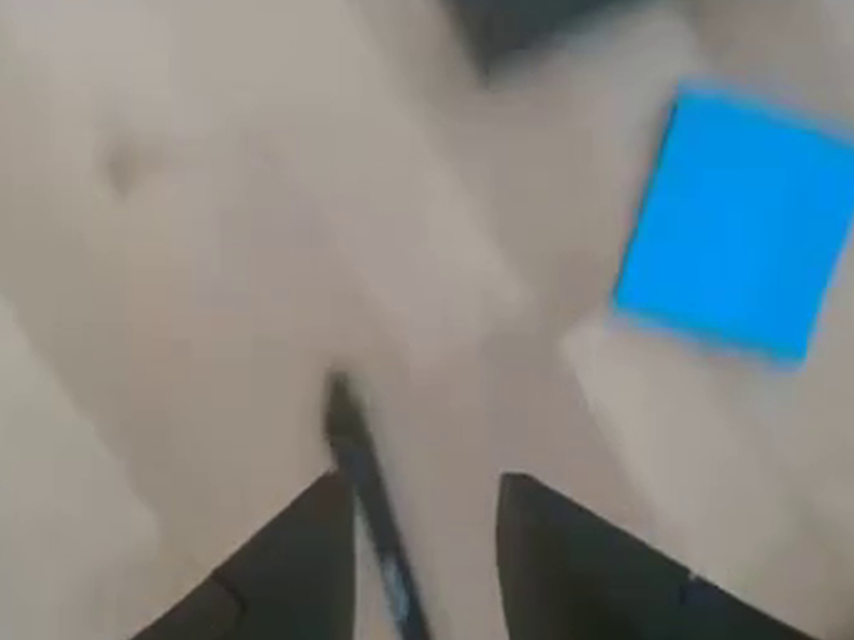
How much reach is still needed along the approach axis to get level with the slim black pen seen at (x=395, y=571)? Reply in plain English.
The slim black pen seen at (x=395, y=571) lies ahead of the gripper tips, along the gripper axis, by 13.2cm.
